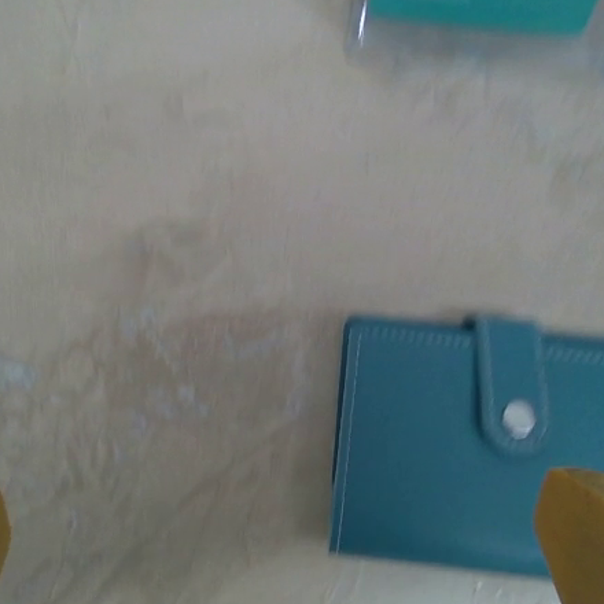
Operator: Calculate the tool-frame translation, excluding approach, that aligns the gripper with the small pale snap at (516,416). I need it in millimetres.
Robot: 77 millimetres to the right, 31 millimetres down
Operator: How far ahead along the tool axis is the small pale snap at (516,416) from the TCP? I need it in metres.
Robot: Roughly 0.062 metres
